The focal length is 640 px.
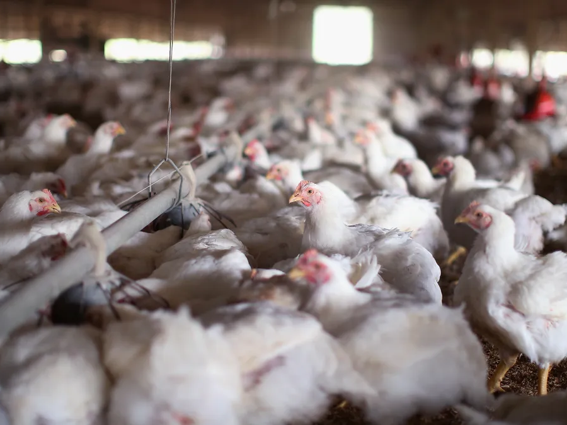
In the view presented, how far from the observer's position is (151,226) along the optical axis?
3.73 m

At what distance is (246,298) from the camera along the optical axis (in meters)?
2.43

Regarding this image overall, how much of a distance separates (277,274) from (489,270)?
1.00m

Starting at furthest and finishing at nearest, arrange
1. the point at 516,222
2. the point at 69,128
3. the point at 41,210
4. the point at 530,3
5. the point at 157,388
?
the point at 530,3 → the point at 69,128 → the point at 516,222 → the point at 41,210 → the point at 157,388

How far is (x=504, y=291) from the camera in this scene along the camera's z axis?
2802 mm

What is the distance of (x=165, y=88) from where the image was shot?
40.0 feet

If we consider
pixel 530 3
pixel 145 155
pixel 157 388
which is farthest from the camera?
pixel 530 3

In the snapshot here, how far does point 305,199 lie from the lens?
327 cm

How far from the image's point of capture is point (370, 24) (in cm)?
2893

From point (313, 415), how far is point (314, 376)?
15cm

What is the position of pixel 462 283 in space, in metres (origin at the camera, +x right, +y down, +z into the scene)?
(0.85, 0.34, 3.03)

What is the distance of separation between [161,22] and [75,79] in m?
13.2

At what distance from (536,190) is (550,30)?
1347 cm

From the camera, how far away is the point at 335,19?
2862cm

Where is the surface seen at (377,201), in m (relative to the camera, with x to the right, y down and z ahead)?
(0.59, -0.07, 4.04)

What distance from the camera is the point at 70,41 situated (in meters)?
18.4

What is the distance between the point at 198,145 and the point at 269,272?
3313 millimetres

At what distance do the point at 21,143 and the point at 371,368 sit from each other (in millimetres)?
4767

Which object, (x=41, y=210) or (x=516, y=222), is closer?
(x=41, y=210)

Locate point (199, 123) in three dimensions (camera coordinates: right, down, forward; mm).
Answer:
(-1004, -1070, 7741)

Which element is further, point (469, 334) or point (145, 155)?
point (145, 155)

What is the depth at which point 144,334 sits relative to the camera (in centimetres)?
201

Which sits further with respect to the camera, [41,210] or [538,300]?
[41,210]
